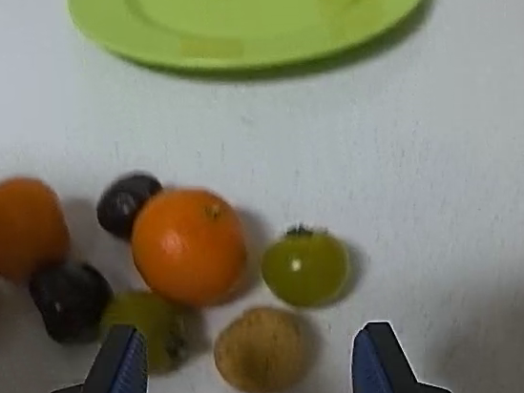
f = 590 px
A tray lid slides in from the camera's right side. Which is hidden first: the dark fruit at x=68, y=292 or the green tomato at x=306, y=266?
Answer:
the green tomato
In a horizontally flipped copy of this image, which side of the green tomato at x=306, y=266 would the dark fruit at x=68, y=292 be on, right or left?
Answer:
right
